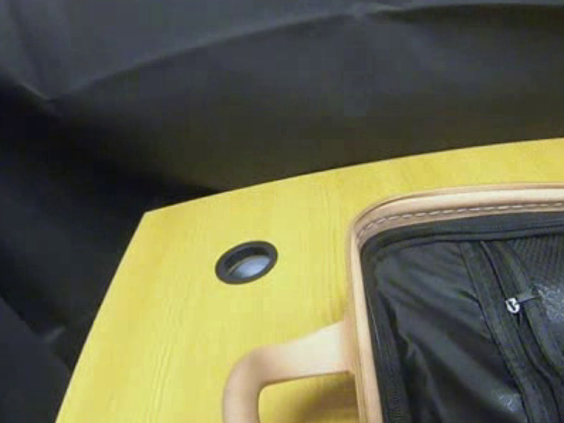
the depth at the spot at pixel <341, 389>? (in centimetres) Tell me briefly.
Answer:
Roughly 22.1 cm from the viewpoint.
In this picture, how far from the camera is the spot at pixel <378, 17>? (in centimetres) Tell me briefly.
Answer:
About 36.5 cm from the camera.
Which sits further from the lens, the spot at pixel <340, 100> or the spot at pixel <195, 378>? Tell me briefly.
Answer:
It would be the spot at pixel <340, 100>.
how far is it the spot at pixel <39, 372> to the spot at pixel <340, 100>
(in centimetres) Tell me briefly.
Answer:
About 48.1 cm.
